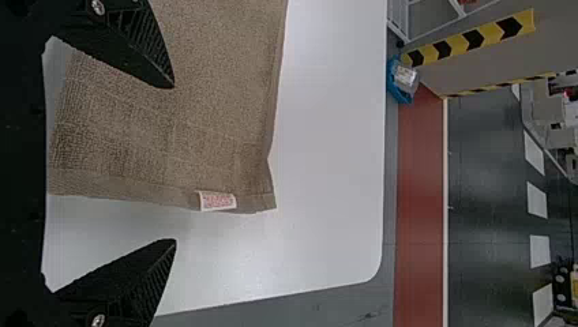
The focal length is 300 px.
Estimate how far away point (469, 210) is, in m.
3.085
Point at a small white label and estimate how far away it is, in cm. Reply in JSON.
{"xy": [216, 200], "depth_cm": 23.5}
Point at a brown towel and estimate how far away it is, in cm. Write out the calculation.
Pixel: (151, 145)
Opposite edges: (61, 94), (275, 107)
Span in the image = √((275 - 61)² + (107 - 94)²) = 214 px
Physical span ≈ 17.2 cm
Depth = focal length × physical span / span in the image = 300 × 17.2 / 214 = 24.1 cm
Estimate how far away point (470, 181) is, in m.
3.182
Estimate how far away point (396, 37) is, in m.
2.228
